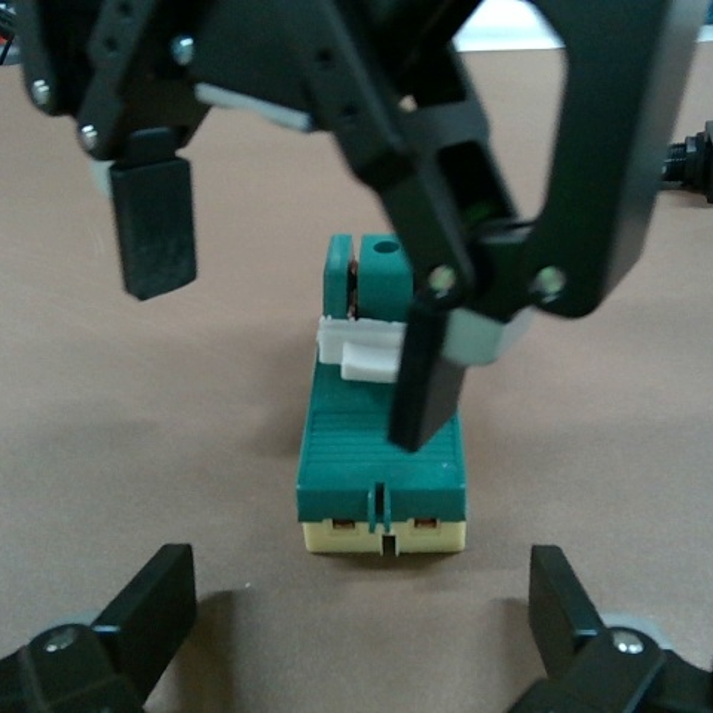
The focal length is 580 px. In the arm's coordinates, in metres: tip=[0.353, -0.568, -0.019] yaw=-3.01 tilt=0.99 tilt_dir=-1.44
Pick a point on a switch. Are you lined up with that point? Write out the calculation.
Switch: at (382, 461)
Going straight down, the gripper lands at: (362, 580)
Error right in the image ≈ 0.007 m
Error up in the image ≈ 0.008 m
Image right, in the arm's axes = (cos(yaw), sin(yaw)) = (cos(-3.01), sin(-3.01)) = (-0.991, -0.131)
Image up, in the arm's axes = (-sin(yaw), cos(yaw)) = (0.131, -0.991)
Move = error right × image right + error up × image up = 0.007 × (-0.991, -0.131) + 0.008 × (0.131, -0.991) = (-0.006, -0.009) m
New position = tip + move = (0.353, -0.568) + (-0.006, -0.009) = (0.347, -0.577) m
Length of the move = √((-0.006)² + (-0.009)²) = 0.011 m
Lined up (within 0.02 m)? 0.011 < 0.02, so yes
